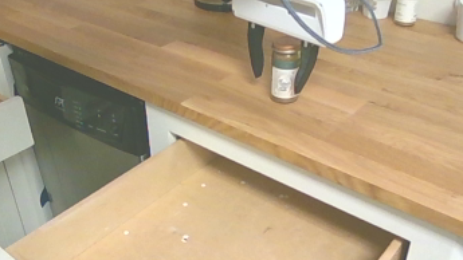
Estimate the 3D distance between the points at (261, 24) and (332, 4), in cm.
14.8
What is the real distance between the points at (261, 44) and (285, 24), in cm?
7.8
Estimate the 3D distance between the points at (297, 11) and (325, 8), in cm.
5.6
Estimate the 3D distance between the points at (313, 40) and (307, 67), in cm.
5.0
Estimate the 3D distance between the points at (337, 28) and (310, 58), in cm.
7.2
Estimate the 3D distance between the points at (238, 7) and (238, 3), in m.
0.007
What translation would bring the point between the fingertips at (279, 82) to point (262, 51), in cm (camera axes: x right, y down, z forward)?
-2.9, -5.2, 0.1
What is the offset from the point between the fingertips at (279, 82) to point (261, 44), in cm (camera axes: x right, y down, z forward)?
-3.2, -6.1, -0.9
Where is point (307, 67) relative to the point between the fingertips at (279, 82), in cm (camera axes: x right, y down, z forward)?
3.7, -1.8, -5.9
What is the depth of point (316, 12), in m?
0.75
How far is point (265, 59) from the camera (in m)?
0.89
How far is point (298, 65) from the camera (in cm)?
81.6
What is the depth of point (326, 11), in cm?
72.8
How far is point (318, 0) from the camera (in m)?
0.73
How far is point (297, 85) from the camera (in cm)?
83.3
